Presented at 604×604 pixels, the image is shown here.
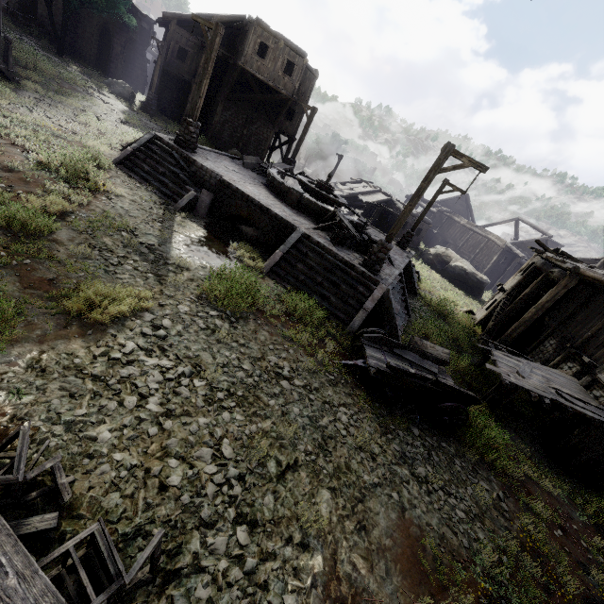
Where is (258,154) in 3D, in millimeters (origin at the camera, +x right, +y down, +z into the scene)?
(-4198, -14129, 28891)

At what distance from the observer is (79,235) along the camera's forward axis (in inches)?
292

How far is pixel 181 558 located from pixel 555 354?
16520 mm

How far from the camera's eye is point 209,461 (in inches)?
174

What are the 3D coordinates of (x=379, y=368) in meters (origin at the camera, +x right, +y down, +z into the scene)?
(1.87, 1.60, 7.26)

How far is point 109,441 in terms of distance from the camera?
4.06 meters

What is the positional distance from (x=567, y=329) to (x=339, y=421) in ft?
46.1

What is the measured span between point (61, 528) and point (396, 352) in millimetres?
7658

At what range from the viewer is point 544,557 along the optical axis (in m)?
6.02

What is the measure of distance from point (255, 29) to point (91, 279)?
81.9 feet

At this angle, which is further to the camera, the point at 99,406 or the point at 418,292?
the point at 418,292

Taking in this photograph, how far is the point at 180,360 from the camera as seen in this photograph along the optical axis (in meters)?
5.72

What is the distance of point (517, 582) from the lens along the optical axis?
17.2ft

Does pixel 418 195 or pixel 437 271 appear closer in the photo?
pixel 418 195

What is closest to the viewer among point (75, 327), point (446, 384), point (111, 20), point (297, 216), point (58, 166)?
point (75, 327)

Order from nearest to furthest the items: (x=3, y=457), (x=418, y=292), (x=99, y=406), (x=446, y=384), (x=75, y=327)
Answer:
(x=3, y=457) → (x=99, y=406) → (x=75, y=327) → (x=446, y=384) → (x=418, y=292)

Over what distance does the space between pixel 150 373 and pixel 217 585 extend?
3114 mm

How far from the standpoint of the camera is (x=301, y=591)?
3.71 m

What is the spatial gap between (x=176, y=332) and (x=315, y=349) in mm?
3509

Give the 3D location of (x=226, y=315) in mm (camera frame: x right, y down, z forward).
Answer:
(-1902, 343, 7562)

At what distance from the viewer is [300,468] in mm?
5070

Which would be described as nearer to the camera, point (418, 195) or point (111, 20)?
point (418, 195)

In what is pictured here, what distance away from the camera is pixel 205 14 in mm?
23875
